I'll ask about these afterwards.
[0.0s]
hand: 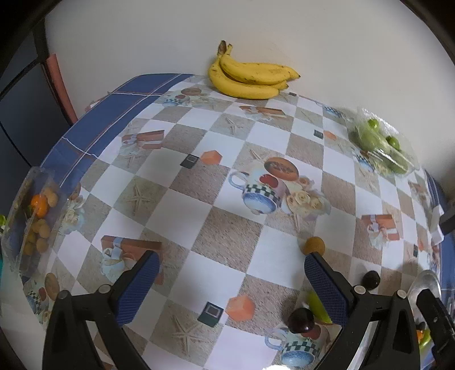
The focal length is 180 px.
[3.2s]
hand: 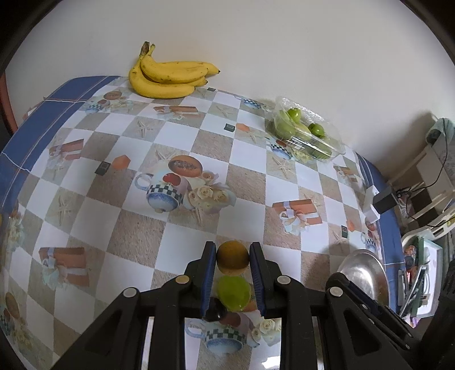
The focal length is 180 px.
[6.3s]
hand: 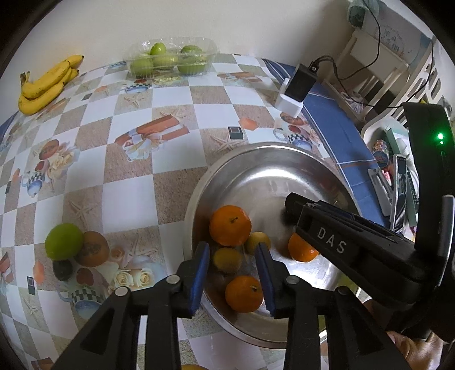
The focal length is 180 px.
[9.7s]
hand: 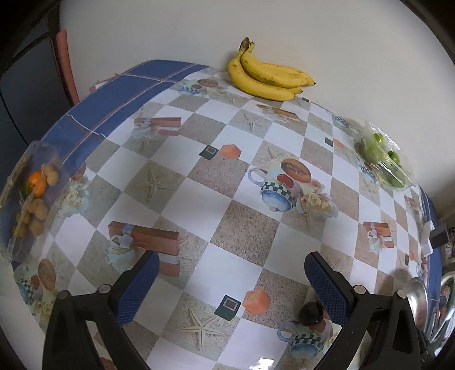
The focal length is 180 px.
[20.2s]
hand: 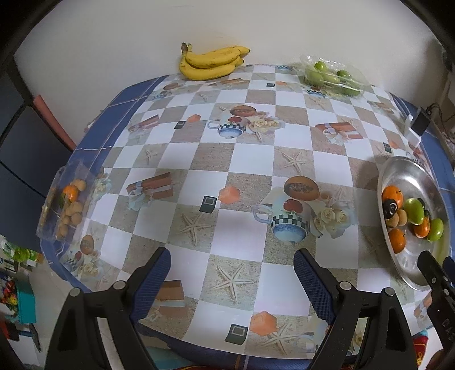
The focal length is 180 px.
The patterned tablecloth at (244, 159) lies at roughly 275 mm from the camera.
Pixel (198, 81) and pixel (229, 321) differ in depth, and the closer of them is pixel (229, 321).
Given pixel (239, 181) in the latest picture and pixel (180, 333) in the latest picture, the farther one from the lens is pixel (239, 181) in the latest picture.
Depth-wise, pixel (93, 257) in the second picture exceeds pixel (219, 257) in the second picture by 42 mm.
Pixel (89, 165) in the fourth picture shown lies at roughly 213 mm from the camera.
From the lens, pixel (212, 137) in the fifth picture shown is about 308 mm away.
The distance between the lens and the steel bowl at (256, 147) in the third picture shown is 197 mm.
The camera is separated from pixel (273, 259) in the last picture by 204 mm.
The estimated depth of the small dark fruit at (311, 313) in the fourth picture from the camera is 146 mm.
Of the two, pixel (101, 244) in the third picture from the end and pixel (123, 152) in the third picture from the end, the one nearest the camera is pixel (101, 244) in the third picture from the end.
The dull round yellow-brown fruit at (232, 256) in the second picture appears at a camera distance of 118 mm.
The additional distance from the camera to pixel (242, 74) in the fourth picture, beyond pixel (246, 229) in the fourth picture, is 121 mm.
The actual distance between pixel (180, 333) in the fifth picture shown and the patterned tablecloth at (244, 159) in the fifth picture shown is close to 273 mm.
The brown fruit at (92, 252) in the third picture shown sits 141 mm from the camera.
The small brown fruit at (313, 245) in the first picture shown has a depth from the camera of 176 mm.
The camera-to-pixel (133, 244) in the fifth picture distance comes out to 239 mm.
